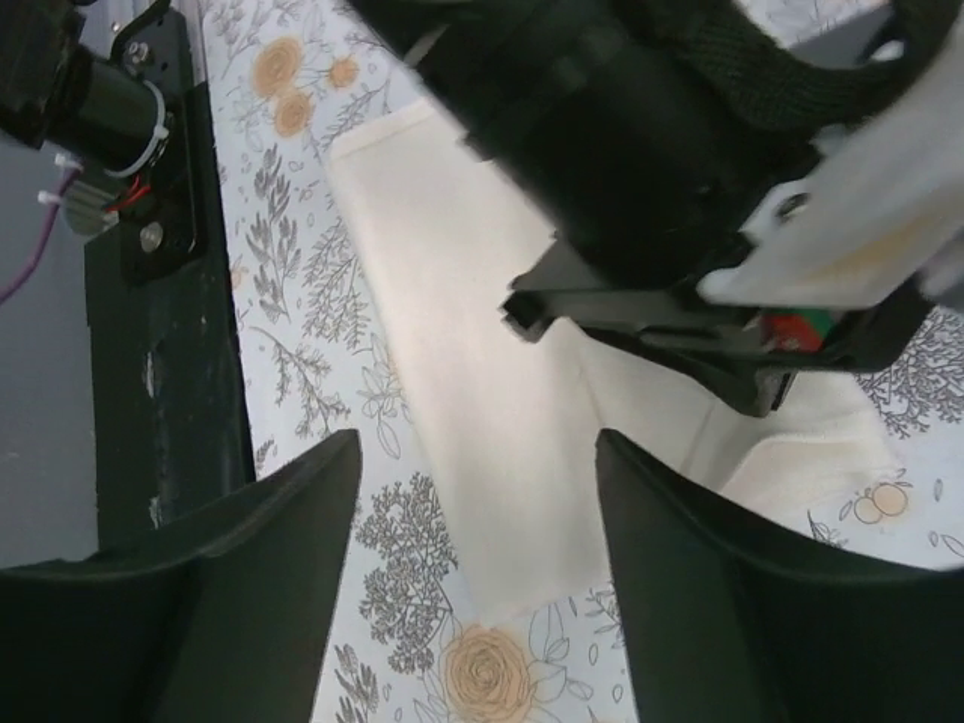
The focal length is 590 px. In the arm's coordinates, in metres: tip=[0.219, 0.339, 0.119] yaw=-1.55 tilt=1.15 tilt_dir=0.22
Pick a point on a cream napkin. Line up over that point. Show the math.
Cream napkin: pixel (509, 413)
Spot straight below the gripper: (581, 469)
Offset right in the image: about -0.031 m
Offset up in the image: about 0.025 m
Image right, in the arm's axes = (cos(yaw), sin(yaw)) = (cos(-1.55), sin(-1.55)) = (0.021, -1.000)
Image up, in the arm's axes = (-sin(yaw), cos(yaw)) = (1.000, 0.021)
Move = offset right * image right + offset up * image up = -0.031 * (0.021, -1.000) + 0.025 * (1.000, 0.021) = (0.024, 0.032) m
Target = tip + move = (0.219, 0.339) + (0.024, 0.032) = (0.243, 0.371) m
Distance to move = sqrt(0.024^2 + 0.032^2) = 0.040 m
Lined up to begin with (within 0.02 m)? 0.040 >= 0.02, so no
